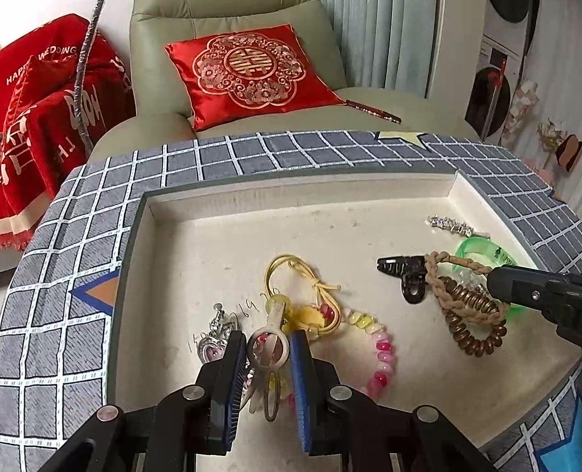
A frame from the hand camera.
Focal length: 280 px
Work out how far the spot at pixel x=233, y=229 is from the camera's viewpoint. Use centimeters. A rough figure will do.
21 cm

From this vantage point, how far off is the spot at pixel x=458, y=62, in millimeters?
807 mm

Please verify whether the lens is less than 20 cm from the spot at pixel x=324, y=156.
no

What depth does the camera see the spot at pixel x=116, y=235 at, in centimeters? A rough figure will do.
21 cm

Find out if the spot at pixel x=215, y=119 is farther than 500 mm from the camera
yes

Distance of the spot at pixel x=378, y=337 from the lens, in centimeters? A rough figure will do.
15 cm

